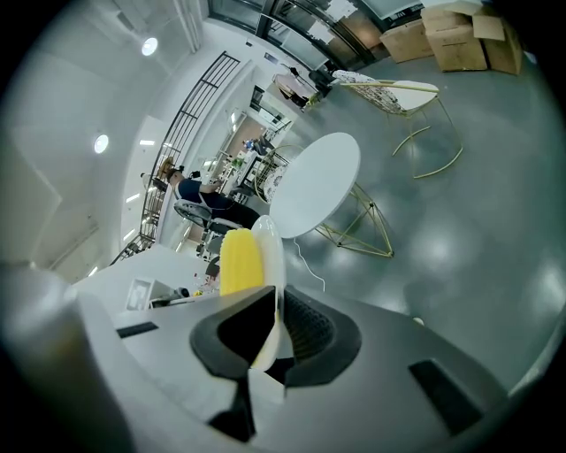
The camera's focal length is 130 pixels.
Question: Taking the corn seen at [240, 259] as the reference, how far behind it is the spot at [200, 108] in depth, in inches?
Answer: 122.0 inches.

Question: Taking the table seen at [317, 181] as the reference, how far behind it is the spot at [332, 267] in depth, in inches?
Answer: 19.7 inches.

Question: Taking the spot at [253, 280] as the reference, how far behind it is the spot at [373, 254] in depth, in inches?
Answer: 24.4 inches.

